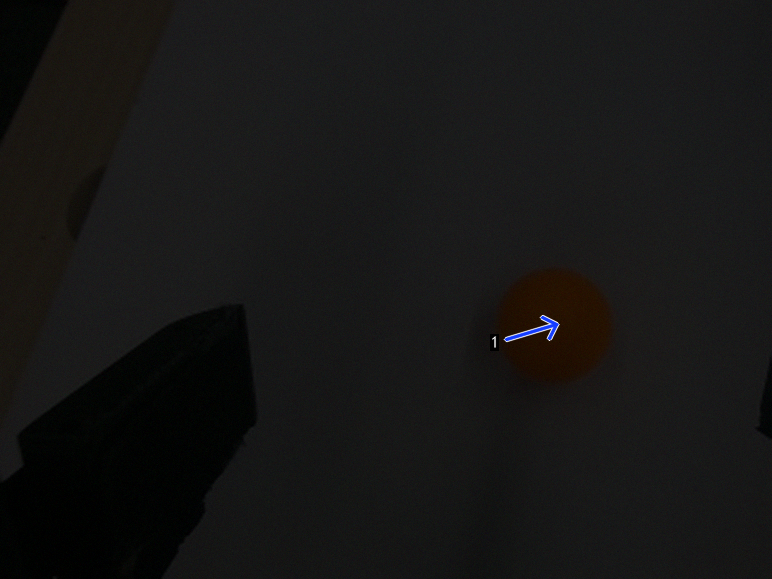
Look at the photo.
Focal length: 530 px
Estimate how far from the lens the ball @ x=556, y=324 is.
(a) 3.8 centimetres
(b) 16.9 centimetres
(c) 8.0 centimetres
b
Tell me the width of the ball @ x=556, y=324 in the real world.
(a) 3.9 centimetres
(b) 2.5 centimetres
a
